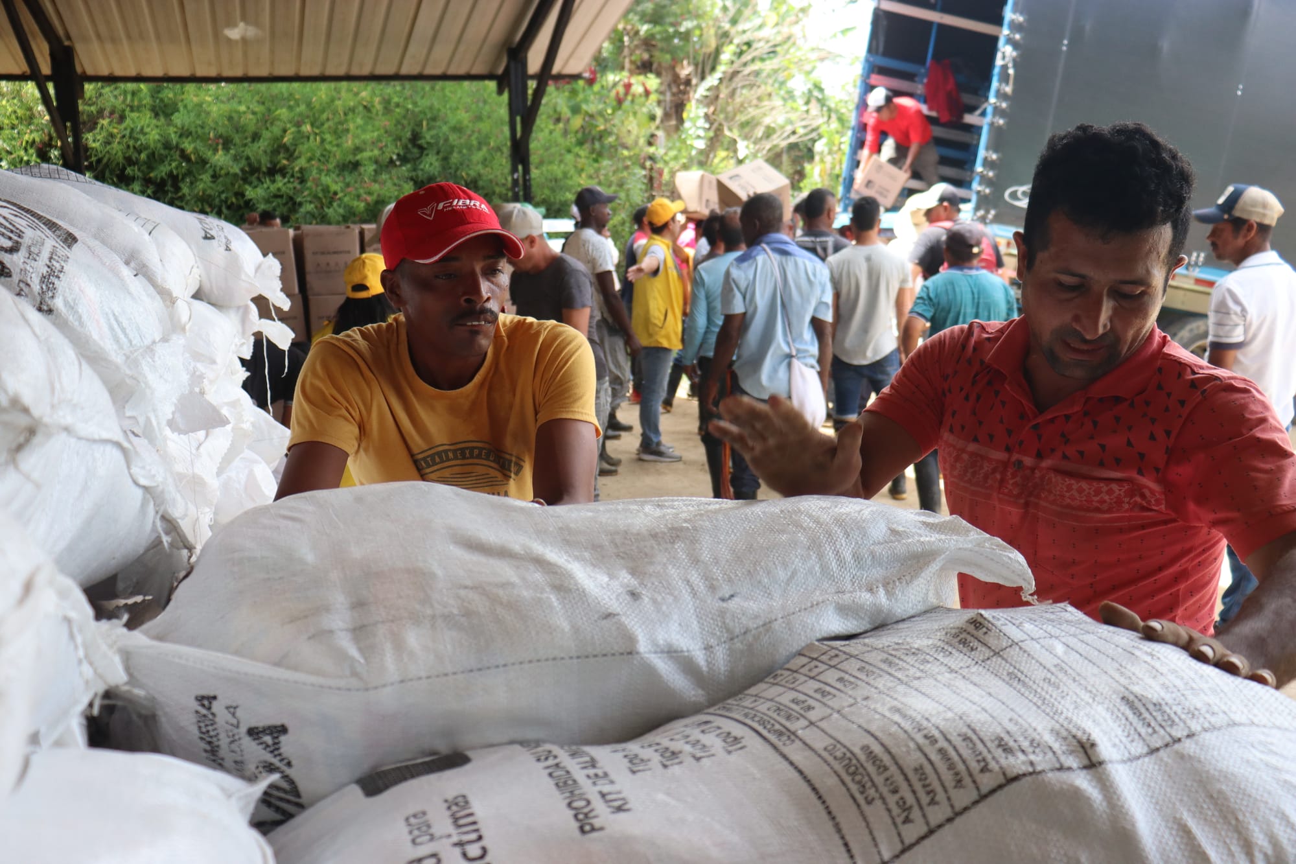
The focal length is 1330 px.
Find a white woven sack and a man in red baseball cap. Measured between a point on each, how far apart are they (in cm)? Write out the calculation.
White woven sack: at (508, 619), depth ≈ 131.7 cm
Man in red baseball cap: at (447, 373), depth ≈ 230.7 cm
Offset across the image ≈ 35.6 cm
Depth offset = 230.7 - 131.7 = 99.0 cm
Straight-line distance = √(offset across the image² + depth offset²) = √(35.6² + 99.0²) = 105.2 cm
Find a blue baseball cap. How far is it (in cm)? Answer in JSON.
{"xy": [1243, 207], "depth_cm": 384.0}
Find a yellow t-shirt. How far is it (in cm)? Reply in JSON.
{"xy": [444, 422], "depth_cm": 229.6}
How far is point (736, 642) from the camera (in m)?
1.397
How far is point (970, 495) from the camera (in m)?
2.030
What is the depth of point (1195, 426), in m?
1.795
